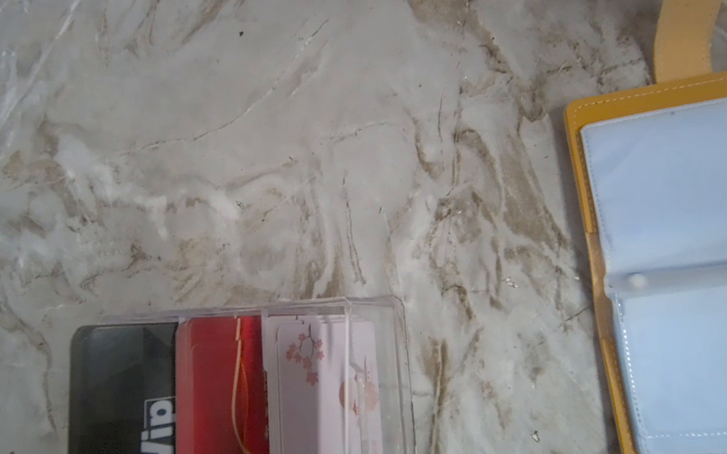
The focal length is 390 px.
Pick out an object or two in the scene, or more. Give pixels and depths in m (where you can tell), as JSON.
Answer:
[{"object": "white card", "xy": [307, 419], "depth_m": 0.146}, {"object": "black card", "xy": [122, 436], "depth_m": 0.137}, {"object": "clear acrylic stand", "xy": [399, 366]}, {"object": "glossy red card", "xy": [218, 436], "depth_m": 0.139}]

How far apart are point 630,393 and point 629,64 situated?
0.451 ft

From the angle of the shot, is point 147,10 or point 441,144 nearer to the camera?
point 441,144

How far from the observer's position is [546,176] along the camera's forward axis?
190 millimetres

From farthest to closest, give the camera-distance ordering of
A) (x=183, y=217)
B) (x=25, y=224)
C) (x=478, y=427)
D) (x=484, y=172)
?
1. (x=25, y=224)
2. (x=183, y=217)
3. (x=484, y=172)
4. (x=478, y=427)

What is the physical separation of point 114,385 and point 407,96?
7.20 inches

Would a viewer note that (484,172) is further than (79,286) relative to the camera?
No

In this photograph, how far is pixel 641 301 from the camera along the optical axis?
0.532ft

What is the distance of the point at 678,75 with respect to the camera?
0.188 m

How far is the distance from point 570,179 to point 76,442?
0.227 m

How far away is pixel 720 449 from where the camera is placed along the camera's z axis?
149 mm

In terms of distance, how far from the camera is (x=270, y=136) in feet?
0.733

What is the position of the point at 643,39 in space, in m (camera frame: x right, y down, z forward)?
(0.127, -0.078, 0.196)

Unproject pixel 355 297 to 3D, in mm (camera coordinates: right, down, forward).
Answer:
(-5, 34, 191)

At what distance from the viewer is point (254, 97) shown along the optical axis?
0.757 ft

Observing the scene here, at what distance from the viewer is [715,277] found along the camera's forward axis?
0.523 feet

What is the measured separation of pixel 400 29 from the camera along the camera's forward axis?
22.2 centimetres

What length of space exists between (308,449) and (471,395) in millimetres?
78
